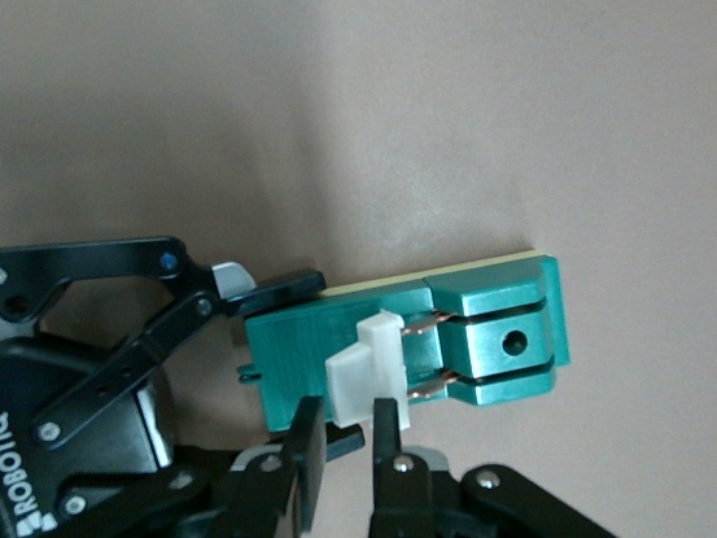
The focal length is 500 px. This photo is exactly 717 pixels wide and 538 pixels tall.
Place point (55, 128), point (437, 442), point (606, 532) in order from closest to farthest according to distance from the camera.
point (606, 532) < point (55, 128) < point (437, 442)

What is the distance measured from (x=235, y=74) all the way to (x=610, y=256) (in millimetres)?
173

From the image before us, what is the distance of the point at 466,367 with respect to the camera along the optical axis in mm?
169

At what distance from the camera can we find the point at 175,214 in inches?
7.84

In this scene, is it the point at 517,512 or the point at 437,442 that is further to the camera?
the point at 437,442

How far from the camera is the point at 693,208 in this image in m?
0.21

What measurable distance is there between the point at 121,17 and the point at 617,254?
222 millimetres

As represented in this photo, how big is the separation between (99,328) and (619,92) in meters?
0.23

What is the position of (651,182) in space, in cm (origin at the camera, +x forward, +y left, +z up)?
(21.0, -12.7, 3.8)

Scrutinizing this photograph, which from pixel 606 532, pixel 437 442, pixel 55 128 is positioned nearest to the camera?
pixel 606 532

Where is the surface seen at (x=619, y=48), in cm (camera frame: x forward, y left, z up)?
(20.1, -10.9, 9.2)

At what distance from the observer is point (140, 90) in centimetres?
19.2

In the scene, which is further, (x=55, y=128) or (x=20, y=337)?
(x=55, y=128)

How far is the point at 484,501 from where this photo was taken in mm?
104

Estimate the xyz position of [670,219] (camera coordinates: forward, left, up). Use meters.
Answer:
(0.212, -0.137, 0.022)

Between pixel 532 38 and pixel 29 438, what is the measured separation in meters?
0.23

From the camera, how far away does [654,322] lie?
218 millimetres

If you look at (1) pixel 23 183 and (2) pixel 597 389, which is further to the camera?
(2) pixel 597 389

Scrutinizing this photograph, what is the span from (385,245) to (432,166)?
0.123ft

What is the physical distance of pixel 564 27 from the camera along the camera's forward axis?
19.9 centimetres

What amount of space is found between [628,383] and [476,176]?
0.12m

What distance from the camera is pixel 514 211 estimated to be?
208mm

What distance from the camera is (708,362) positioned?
22.3cm
